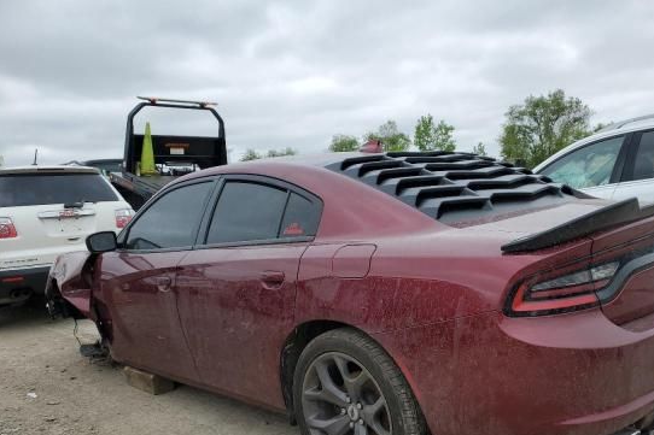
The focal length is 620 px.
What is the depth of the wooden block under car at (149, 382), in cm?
434.4
